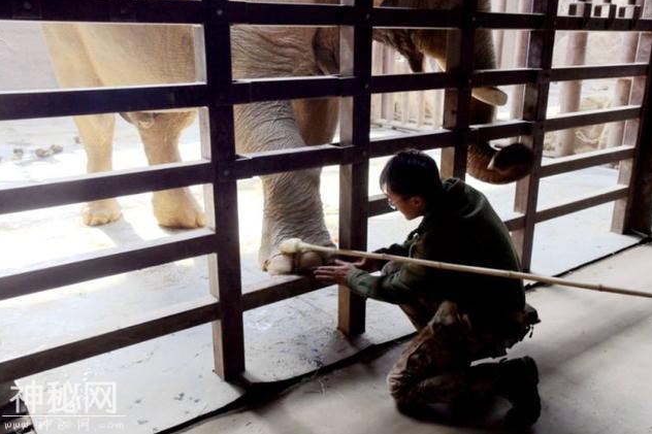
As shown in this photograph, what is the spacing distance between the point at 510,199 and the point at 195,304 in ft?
12.0

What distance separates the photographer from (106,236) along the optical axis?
13.9 feet

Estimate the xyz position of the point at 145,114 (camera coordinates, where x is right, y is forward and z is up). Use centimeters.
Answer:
(-119, 416, 68)

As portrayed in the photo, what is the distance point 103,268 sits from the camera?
2.05 metres

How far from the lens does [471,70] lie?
2.87 metres

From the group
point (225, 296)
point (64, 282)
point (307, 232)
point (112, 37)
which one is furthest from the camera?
point (112, 37)

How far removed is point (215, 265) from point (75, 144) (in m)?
6.79

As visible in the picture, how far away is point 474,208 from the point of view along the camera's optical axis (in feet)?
7.32

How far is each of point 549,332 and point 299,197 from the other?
1386 millimetres

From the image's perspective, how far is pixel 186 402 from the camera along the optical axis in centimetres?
238

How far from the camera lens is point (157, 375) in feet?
8.38

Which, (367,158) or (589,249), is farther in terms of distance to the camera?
(589,249)

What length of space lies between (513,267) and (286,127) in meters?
1.19

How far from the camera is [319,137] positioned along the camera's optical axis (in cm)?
386

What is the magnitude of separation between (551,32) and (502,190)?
2516 mm

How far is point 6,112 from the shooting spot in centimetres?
174

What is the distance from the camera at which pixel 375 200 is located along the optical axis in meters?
2.79

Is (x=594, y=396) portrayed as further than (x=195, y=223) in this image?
No

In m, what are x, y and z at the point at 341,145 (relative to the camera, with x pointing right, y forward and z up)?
(0.07, 2.56, 0.29)

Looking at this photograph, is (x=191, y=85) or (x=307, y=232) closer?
(x=191, y=85)

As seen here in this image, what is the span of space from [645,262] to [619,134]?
2114mm

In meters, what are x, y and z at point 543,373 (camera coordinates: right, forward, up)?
(0.93, 2.67, -0.67)

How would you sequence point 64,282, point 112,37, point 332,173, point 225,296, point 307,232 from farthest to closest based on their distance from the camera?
point 332,173, point 112,37, point 307,232, point 225,296, point 64,282
